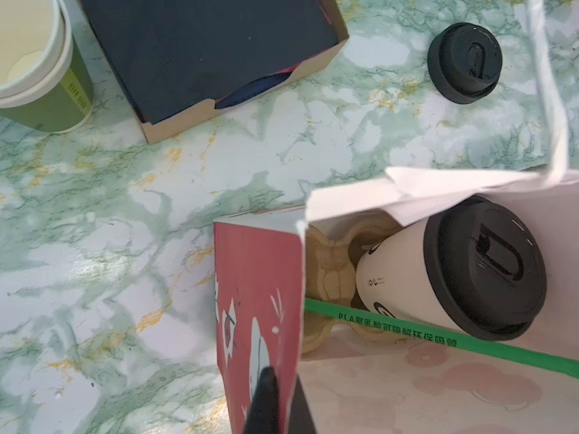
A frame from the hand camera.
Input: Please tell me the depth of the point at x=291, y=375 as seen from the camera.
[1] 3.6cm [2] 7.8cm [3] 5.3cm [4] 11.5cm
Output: [2] 7.8cm
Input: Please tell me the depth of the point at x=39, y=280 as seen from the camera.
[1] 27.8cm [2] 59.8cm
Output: [1] 27.8cm
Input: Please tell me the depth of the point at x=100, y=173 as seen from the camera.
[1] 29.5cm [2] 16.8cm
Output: [1] 29.5cm
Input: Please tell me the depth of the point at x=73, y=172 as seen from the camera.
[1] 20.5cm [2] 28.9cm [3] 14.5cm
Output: [2] 28.9cm
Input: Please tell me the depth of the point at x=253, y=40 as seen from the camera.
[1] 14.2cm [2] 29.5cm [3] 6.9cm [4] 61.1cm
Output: [2] 29.5cm
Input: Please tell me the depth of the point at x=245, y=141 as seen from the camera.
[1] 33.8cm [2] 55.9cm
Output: [1] 33.8cm
